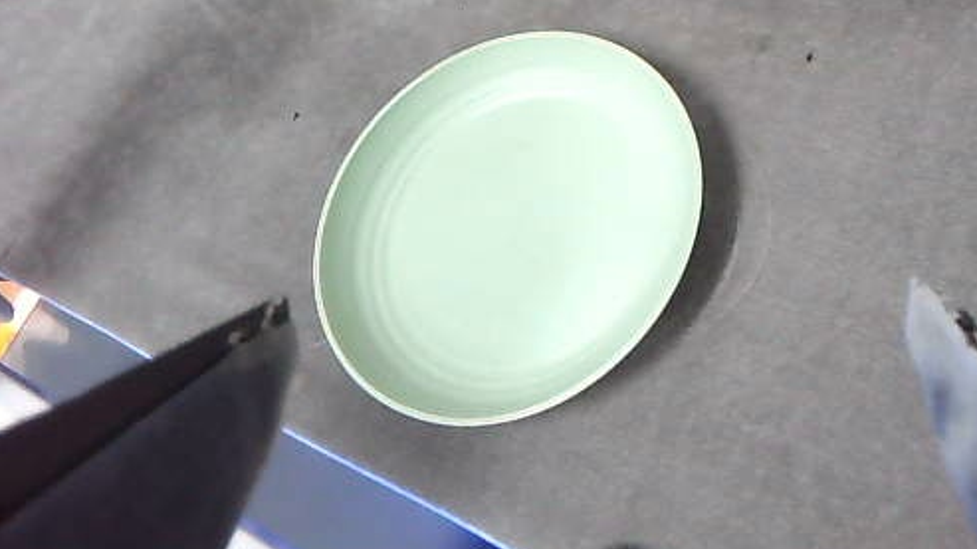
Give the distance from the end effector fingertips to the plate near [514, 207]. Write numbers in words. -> Three hundred ten millimetres
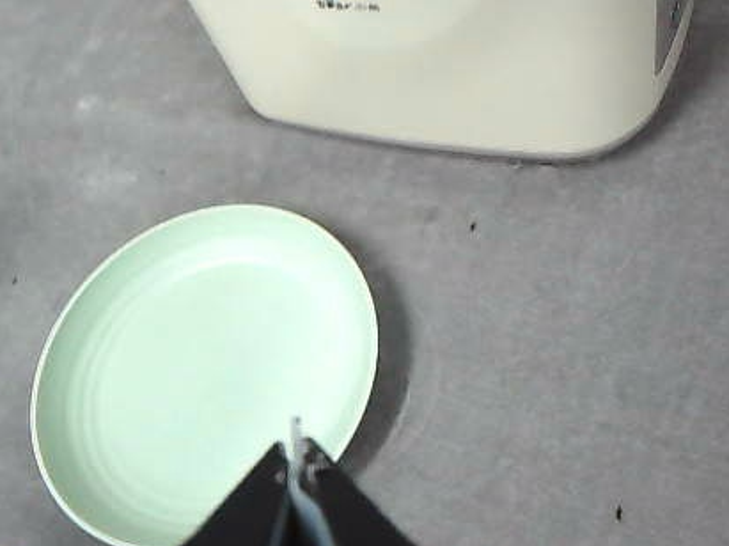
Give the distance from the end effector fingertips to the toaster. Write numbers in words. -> Two hundred sixty-nine millimetres
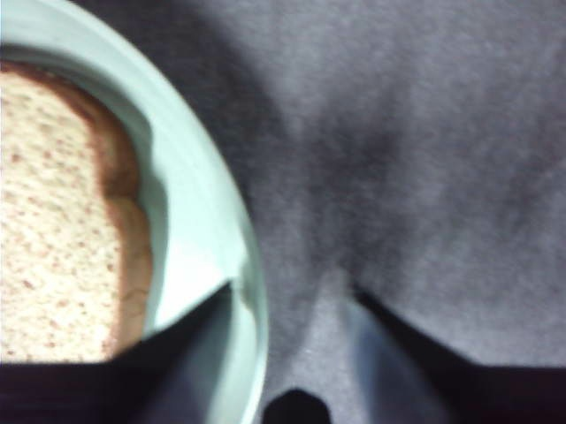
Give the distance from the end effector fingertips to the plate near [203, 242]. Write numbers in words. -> Thirty-five millimetres
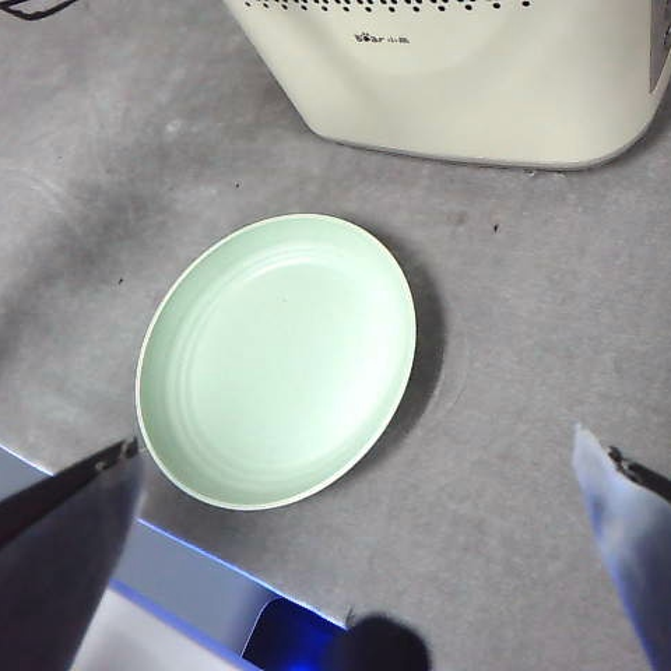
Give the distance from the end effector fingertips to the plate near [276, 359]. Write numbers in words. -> Two hundred ninety-one millimetres
